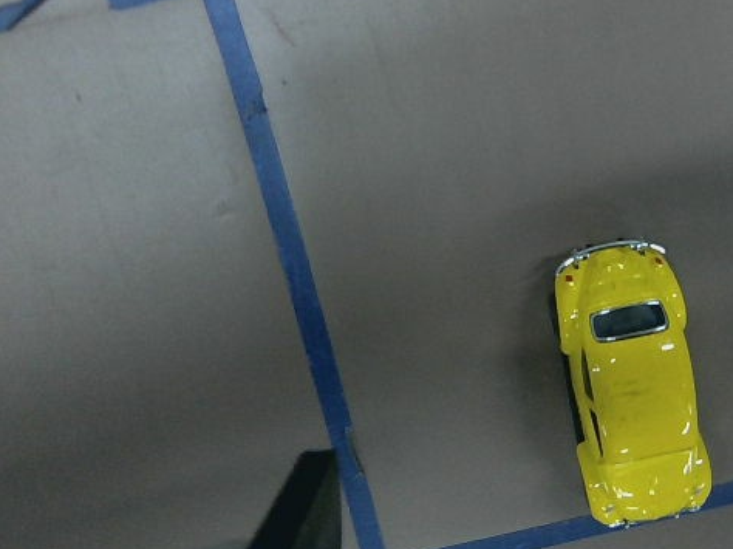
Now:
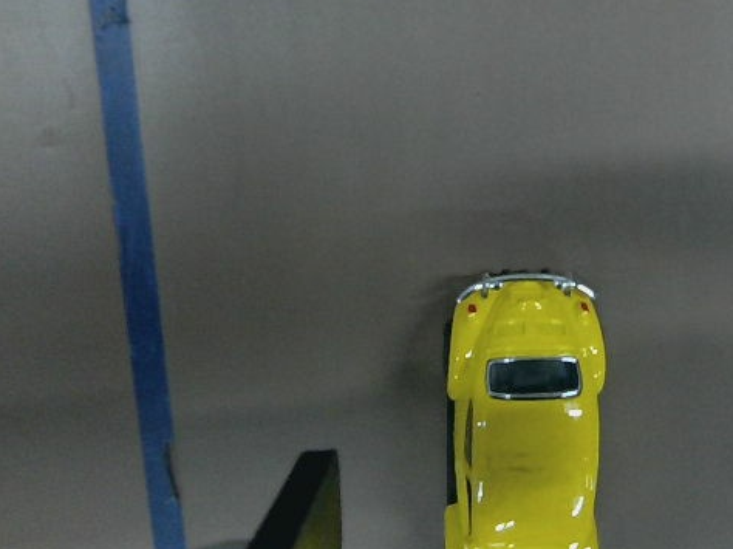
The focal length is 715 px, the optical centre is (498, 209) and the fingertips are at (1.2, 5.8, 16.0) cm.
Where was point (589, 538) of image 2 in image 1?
[700, 452]
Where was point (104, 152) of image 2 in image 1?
[265, 211]
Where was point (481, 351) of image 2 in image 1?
[583, 310]
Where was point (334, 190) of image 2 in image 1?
[443, 211]
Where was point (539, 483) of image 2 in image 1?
[649, 404]
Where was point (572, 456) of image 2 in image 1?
[673, 381]
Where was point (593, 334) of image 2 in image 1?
[669, 282]
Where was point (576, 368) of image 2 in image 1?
[660, 309]
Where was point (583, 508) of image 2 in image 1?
[690, 427]
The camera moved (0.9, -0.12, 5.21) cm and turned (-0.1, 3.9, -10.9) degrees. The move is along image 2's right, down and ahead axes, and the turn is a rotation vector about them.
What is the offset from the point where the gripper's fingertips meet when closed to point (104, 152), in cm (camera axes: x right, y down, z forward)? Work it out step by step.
In image 1: (265, 211)
Lens distortion: small
Without the rotation = (265, 211) rotated by (0.1, -3.9, 10.9) degrees = (214, 160)
Shift in x = 214 - 104 = 110 px
Pixels from centre = 214 - 498 = -284 px
Depth = (focal length * move right - pixels from centre * move ahead) / shift = (715 * 0.9 - (-284) * 5.21) / 110 = (643.5 - (-1479.64)) / 110 = 2123.14 / 110 = 19.3 cm
Right of the camera = (x - centre x) * depth / focal length = (104 - 498) * 19.3 / 715 = -10.6 cm
Down from the camera = (y - centre y) * depth / focal length = (152 - 209) * 19.3 / 715 = -1.5 cm
Offset = (right, down, depth) - fingertips = (-10.6, -1.5, 19.3) - (1.2, 5.8, 16.0) = (-11.8, -7.3, 3.3) cm
Between the fingers? no
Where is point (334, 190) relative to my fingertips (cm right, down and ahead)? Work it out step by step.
In image 1: (443, 211)
Lens distortion: small
Without the rotation = (443, 211) rotated by (0.1, -3.9, 10.9) degrees = (395, 195)
Shift in x = 395 - 334 = 61 px
Pixels from centre = 395 - 498 = -103 px
Depth = (focal length * move right - pixels from centre * move ahead) / shift = (715 * 0.9 - (-103) * 5.21) / 61 = (643.5 - (-536.63)) / 61 = 1180.13 / 61 = 19.3 cm
Right of the camera = (x - centre x) * depth / focal length = (334 - 498) * 19.3 / 715 = -4.4 cm
Down from the camera = (y - centre y) * depth / focal length = (190 - 209) * 19.3 / 715 = -0.5 cm
Offset = (right, down, depth) - fingertips = (-4.4, -0.5, 19.3) - (1.2, 5.8, 16.0) = (-5.6, -6.3, 3.3) cm
Between the fingers? no
